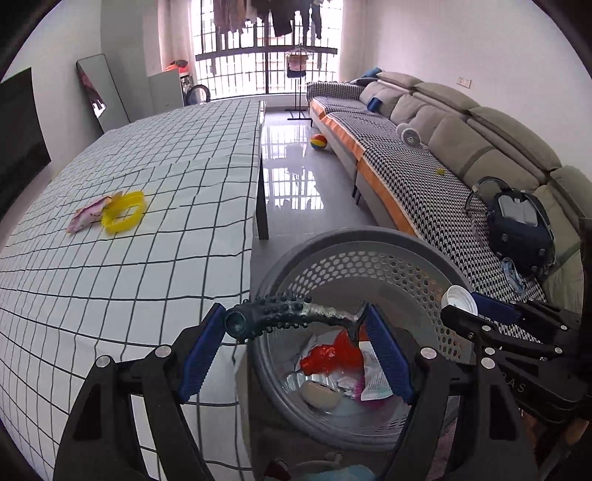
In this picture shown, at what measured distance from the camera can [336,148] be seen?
1713mm

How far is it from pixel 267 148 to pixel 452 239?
1.978 m

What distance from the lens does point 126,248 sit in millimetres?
223

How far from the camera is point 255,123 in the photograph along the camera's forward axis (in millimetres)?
513

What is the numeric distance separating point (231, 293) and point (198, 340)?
0.106 m

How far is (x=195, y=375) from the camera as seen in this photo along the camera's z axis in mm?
69

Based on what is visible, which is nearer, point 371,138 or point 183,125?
point 183,125

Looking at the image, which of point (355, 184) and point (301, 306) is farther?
point (355, 184)

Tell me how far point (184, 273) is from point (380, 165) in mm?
1034

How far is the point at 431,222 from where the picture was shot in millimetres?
697

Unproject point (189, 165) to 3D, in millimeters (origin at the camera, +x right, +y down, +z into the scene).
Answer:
(-187, -143, 349)

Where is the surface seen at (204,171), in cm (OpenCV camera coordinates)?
(-14.9, -12.3, 33.3)

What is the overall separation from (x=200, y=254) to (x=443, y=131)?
153.5cm

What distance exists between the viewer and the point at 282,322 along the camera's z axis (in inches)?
4.35

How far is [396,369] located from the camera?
73 millimetres

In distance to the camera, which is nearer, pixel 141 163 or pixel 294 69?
pixel 141 163

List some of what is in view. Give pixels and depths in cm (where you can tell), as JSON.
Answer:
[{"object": "long sofa", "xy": [462, 155], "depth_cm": 96.0}, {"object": "coloured ball", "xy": [318, 141], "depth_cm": 203.7}, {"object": "dark studded rubber toy", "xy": [292, 315], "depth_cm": 11.0}, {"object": "table", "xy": [147, 259], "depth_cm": 21.3}, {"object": "dark bag", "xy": [522, 229]}, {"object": "grey perforated trash basket", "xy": [400, 266], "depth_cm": 30.3}]

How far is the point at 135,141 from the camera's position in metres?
0.508
